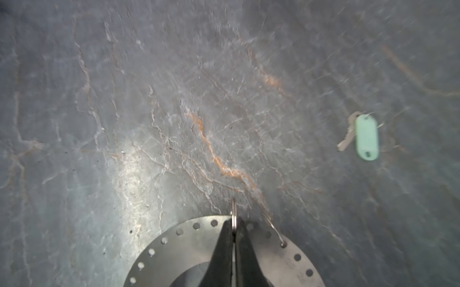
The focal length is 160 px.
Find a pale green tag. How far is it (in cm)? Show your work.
Pixel: (366, 129)
Edges: (365, 114), (368, 160)
Apparent size = √((368 − 365)² + (160 − 114)²) = 46 px
Actual size ≈ 5.0 cm
Depth = focal length × actual size ÷ apparent size = 160 × 5.0 ÷ 46 = 17.4 cm
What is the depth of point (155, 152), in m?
0.17
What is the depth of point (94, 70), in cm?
19.1
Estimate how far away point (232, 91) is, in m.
0.19
